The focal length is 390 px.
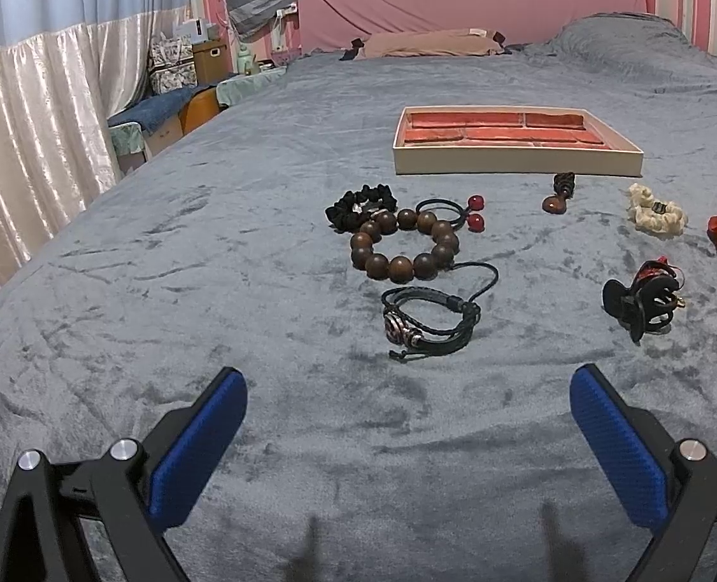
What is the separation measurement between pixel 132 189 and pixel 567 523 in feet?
2.326

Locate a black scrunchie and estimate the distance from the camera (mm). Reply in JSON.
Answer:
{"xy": [358, 207], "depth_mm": 408}

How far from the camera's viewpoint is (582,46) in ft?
4.150

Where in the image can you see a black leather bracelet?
(430, 325)

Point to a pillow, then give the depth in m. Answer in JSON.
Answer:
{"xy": [428, 43], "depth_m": 1.604}

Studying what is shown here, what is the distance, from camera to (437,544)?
154mm

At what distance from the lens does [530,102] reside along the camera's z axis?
74.2 cm

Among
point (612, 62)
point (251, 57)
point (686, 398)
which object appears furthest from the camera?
point (251, 57)

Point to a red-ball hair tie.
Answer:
(459, 210)

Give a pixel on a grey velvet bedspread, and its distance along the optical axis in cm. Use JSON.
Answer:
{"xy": [278, 165], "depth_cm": 55.3}

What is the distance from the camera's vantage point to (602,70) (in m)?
1.056

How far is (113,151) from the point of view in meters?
1.423

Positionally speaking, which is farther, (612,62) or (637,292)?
(612,62)

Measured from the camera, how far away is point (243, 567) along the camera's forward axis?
0.154m

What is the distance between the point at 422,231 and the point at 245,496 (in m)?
0.273

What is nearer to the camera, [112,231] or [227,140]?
[112,231]

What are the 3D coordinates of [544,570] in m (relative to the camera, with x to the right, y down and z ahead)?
(0.077, 0.130, 0.129)

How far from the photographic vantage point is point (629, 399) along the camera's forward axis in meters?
0.183

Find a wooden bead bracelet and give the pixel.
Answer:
(405, 247)

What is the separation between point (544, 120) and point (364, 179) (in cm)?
38.9

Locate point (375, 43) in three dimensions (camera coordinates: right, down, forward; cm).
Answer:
(5.4, -121.9, 166.8)

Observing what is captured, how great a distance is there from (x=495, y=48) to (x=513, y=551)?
195.9 cm

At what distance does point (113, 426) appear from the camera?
0.219 m
